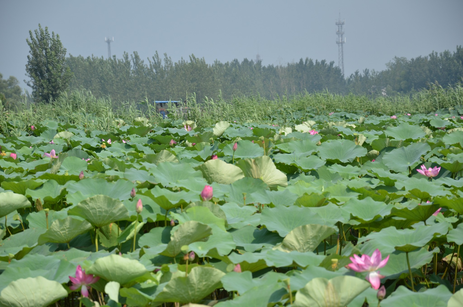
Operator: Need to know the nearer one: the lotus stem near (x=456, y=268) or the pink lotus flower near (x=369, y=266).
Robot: I'd say the pink lotus flower.
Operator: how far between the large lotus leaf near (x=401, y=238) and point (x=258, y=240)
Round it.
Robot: I'd say 3 feet.
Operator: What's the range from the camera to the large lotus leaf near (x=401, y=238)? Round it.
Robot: That's 9 feet.
